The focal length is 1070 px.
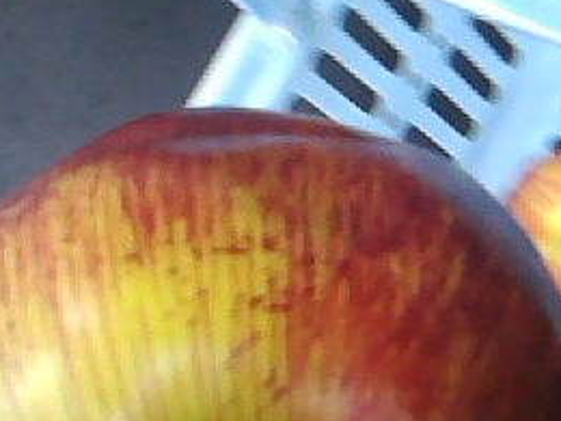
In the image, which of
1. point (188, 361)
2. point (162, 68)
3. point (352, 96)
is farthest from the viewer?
point (162, 68)

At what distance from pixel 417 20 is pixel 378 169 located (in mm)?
285

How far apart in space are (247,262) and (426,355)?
1.7 cm

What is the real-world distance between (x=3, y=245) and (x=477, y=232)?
45mm

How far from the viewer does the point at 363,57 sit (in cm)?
34.4

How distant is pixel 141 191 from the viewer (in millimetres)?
97

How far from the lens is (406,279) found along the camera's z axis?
0.309 feet

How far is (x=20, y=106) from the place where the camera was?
0.59 metres

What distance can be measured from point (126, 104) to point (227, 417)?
477 mm

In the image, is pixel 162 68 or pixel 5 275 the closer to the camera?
pixel 5 275

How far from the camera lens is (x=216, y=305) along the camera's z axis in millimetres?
89

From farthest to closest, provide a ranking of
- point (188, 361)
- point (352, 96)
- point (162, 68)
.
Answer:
1. point (162, 68)
2. point (352, 96)
3. point (188, 361)

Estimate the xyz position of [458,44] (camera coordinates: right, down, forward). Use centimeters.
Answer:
(6.4, -5.9, 37.5)

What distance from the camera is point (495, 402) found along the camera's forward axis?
0.09 metres

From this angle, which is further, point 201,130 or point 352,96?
point 352,96

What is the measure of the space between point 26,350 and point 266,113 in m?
0.04

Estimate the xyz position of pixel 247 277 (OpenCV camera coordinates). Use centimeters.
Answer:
(-0.3, 0.6, 9.1)

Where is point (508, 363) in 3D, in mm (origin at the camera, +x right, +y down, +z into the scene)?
(20, 13, 95)

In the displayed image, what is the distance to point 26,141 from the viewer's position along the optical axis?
1.899ft

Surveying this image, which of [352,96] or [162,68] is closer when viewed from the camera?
[352,96]

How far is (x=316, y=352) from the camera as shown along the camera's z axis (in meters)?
0.09

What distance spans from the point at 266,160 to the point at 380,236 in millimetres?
13

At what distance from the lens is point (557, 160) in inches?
14.27
